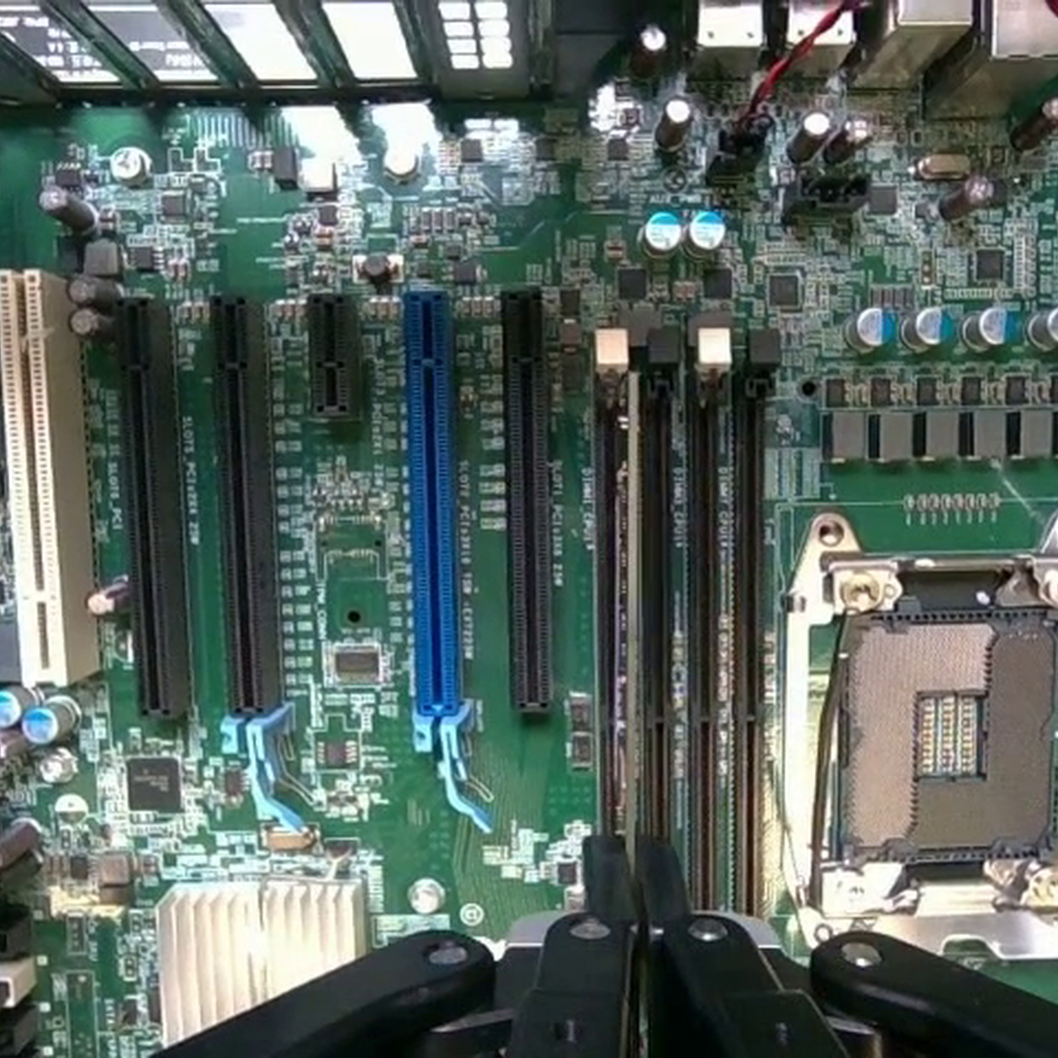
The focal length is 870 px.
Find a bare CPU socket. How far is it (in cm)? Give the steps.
Position in the image: (948, 737)
Edges: (946, 859), (952, 612)
Apparent size = sqrt((952 - 946)^2 + (859 - 612)^2) = 247 px
True size ≈ 5.8 cm
Distance from the camera = focal length * true size / apparent size = 870 * 5.8 / 247 = 20.4 cm
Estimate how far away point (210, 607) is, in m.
0.195
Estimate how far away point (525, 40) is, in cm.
16.4
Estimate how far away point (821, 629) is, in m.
0.197
